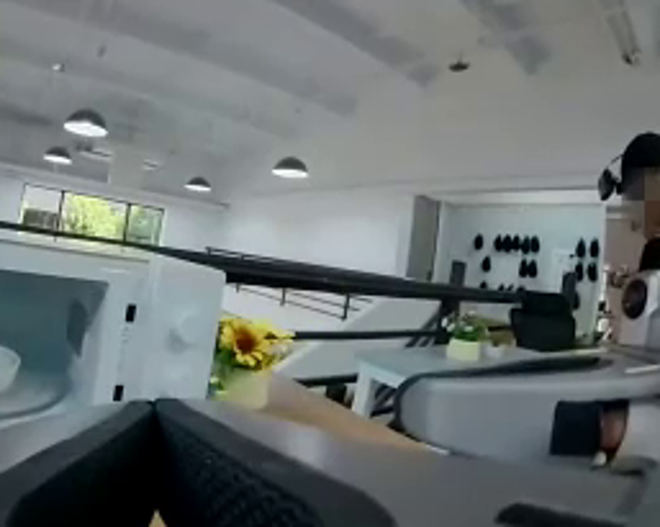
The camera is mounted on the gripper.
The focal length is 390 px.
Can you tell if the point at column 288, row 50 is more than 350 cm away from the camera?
yes
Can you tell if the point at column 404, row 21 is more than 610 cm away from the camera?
no
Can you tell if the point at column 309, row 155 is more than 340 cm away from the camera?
yes
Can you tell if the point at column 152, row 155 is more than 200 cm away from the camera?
yes
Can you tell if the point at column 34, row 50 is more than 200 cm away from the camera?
yes
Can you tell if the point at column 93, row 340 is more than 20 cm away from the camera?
yes
